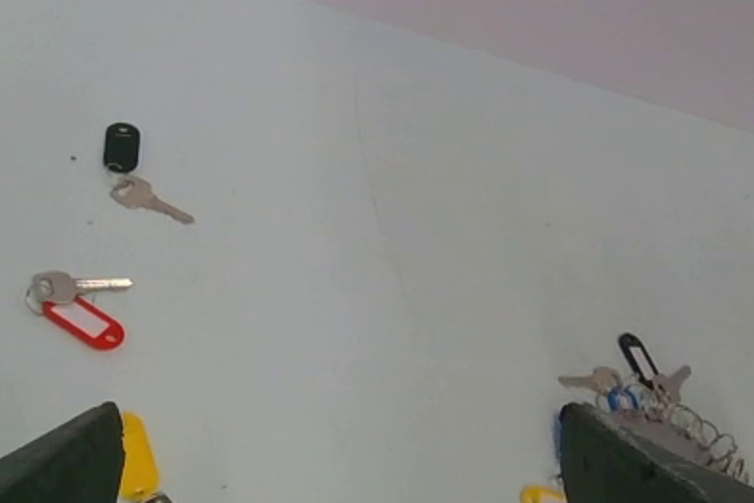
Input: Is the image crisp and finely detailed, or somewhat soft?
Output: Somewhat soft.
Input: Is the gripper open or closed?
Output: The gripper is open, with its fingers spread wide apart.
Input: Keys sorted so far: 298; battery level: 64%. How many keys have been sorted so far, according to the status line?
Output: 298 keys.
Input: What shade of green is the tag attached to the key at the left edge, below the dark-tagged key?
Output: The tag is red, not green.
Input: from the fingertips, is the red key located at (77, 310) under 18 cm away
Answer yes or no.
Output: no
